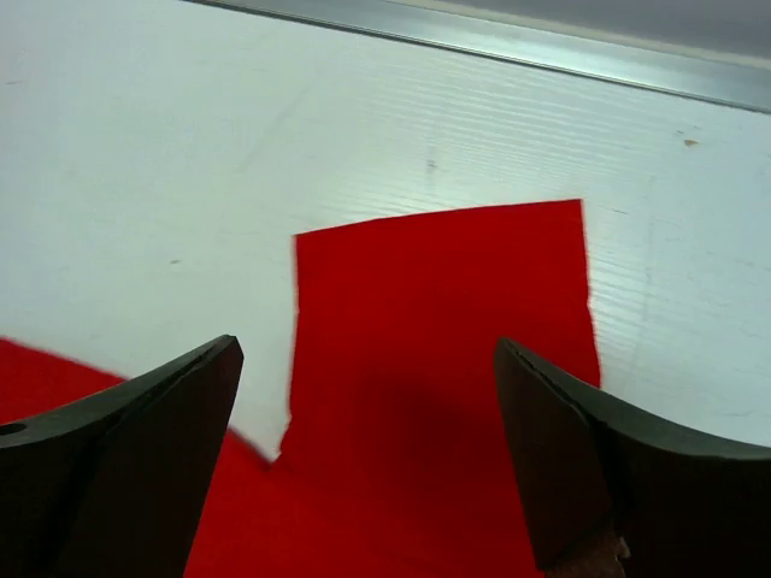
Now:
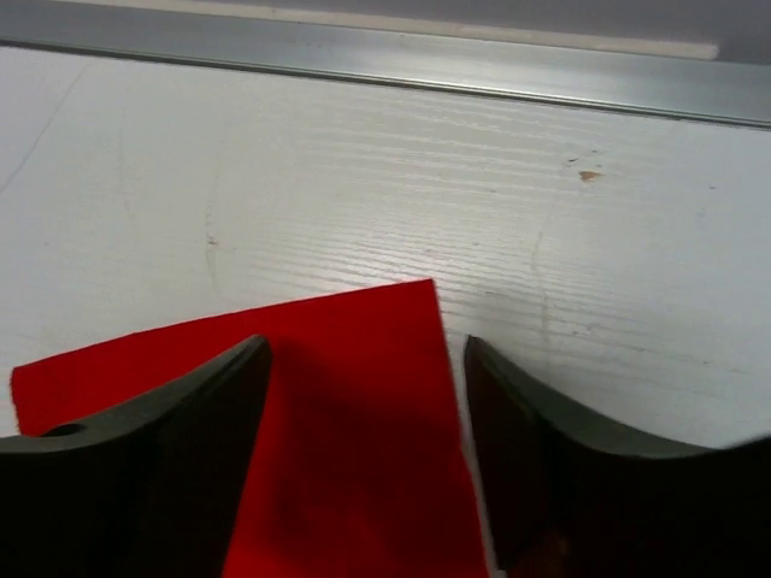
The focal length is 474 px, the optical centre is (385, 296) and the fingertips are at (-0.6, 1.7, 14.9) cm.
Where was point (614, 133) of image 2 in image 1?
[710, 116]
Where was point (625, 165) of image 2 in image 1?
[716, 138]
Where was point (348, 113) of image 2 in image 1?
[529, 88]
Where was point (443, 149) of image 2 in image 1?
[595, 118]
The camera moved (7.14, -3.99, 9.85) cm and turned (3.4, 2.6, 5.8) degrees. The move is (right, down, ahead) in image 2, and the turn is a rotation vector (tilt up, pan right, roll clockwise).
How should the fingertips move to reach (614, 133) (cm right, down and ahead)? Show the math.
Match in image 1: (710, 116)
Lens distortion: too large to triangulate
Depth ≈ 15.3 cm
Right of the camera = (x - centre x) · depth / focal length = (614 - 385) · 15.3 / 474 = 7.4 cm
Down from the camera = (y - centre y) · depth / focal length = (133 - 296) · 15.3 / 474 = -5.3 cm
Offset = (right, down, depth) - fingertips = (7.4, -5.3, 15.3) - (-0.6, 1.7, 14.9) = (8.0, -7.0, 0.4) cm
Would closing now pinch that exact spot? no
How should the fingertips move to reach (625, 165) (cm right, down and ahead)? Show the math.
Match in image 1: (716, 138)
Lens distortion: small, but there's too little parallax to triangulate reliably
Depth ≈ 15.1 cm
Right of the camera = (x - centre x) · depth / focal length = (625 - 385) · 15.1 / 474 = 7.6 cm
Down from the camera = (y - centre y) · depth / focal length = (165 - 296) · 15.1 / 474 = -4.2 cm
Offset = (right, down, depth) - fingertips = (7.6, -4.2, 15.1) - (-0.6, 1.7, 14.9) = (8.2, -5.9, 0.2) cm
Would closing now pinch that exact spot? no
